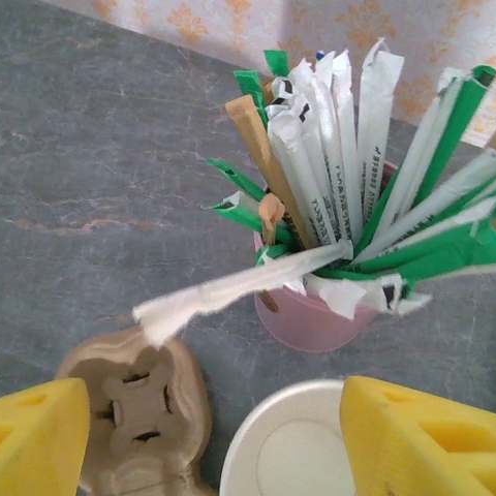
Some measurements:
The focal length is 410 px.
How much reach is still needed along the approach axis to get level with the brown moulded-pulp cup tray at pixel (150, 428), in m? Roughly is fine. 0.15
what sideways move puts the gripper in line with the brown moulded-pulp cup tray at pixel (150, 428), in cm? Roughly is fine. 5 left
